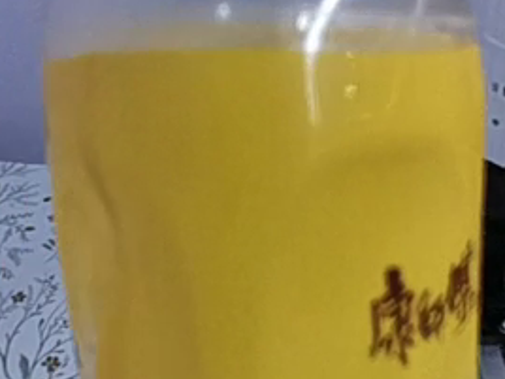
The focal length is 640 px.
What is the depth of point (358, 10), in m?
0.045
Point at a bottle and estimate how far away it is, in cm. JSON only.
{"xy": [264, 83], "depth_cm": 4.3}
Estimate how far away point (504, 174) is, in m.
0.495
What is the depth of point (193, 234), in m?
0.044
